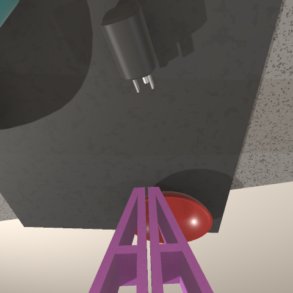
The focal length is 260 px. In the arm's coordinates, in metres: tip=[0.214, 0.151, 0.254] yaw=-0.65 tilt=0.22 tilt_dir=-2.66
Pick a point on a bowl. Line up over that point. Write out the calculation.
Bowl: at (184, 215)
Where the gripper would land: (158, 42)
Offset right in the picture ≈ 0.039 m
Offset up in the picture ≈ -0.247 m
Picture right, in the arm's axes = (cos(yaw), sin(yaw)) = (cos(-0.65), sin(-0.65)) = (0.796, -0.605)
Picture up, in the arm's axes = (-sin(yaw), cos(yaw)) = (0.605, 0.796)
Move = offset right · picture right + offset up · picture up = 0.039 · (0.796, -0.605) + (-0.247) · (0.605, 0.796) = (-0.118, -0.220) m
Goal = tip + move = (0.214, 0.151) + (-0.118, -0.220) = (0.096, -0.069) m
Length of the move = √((-0.118)² + (-0.220)²) = 0.250 m
Lined up already (within 0.02 m)? 0.250 ≥ 0.02, so no
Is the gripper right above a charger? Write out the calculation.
Charger: at (130, 42)
Where the gripper would land: (158, 42)
Offset right in the picture ≈ -0.019 m
Offset up in the picture ≈ 0.013 m
Picture right, in the arm's axes = (cos(yaw), sin(yaw)) = (cos(-0.65), sin(-0.65)) = (0.796, -0.605)
Picture up, in the arm's axes = (-sin(yaw), cos(yaw)) = (0.605, 0.796)
Move = offset right · picture right + offset up · picture up = -0.019 · (0.796, -0.605) + 0.013 · (0.605, 0.796) = (-0.007, 0.022) m
Goal = tip + move = (0.214, 0.151) + (-0.007, 0.022) = (0.207, 0.173) m
Length of the move = √((-0.007)² + 0.022²) = 0.023 m
Lined up (within 0.02 m)? 0.023 ≥ 0.02, so no
